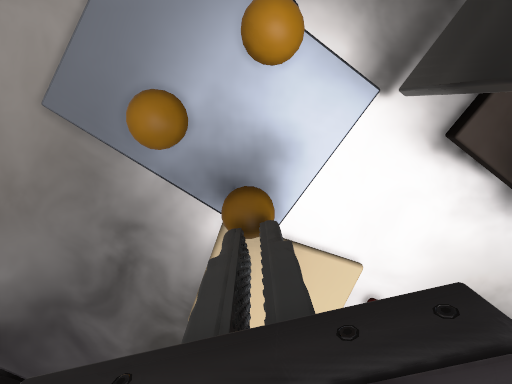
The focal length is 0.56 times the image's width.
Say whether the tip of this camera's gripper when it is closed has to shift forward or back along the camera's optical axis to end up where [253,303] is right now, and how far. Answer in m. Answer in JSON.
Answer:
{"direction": "forward", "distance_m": 0.059}

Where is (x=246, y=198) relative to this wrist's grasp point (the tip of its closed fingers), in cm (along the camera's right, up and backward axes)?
(-0.5, 2.7, -0.3)

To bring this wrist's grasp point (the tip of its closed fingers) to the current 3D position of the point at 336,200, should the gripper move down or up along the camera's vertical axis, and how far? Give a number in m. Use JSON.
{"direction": "up", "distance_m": 0.025}

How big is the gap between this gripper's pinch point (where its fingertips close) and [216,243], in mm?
54

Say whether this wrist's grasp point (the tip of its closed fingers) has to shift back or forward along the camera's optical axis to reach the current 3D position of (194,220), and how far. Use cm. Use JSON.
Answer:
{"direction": "forward", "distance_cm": 4.5}

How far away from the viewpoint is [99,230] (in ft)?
0.749

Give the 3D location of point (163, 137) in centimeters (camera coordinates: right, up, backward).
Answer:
(-5.4, 3.2, -17.1)

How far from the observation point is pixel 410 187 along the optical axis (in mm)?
225

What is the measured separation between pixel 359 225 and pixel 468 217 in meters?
0.087

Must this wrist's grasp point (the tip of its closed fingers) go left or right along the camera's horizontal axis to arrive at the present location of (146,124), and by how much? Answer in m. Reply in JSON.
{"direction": "left", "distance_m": 0.061}

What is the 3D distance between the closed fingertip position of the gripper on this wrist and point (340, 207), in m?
0.082

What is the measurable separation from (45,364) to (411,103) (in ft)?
1.223

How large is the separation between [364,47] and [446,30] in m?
0.046

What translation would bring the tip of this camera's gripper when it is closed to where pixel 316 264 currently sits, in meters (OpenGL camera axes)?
(0.048, -0.026, -0.050)

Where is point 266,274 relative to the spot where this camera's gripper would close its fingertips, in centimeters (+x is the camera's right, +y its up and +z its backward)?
(0.5, -0.1, 6.6)

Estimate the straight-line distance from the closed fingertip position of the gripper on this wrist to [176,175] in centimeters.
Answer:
6.8

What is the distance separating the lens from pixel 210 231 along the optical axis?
0.231 meters

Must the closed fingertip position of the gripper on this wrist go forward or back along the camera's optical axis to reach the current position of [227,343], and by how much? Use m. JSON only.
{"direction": "back", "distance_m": 0.115}

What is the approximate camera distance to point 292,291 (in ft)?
0.329

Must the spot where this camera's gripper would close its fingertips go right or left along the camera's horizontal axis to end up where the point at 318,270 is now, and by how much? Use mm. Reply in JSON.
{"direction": "right", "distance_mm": 50}
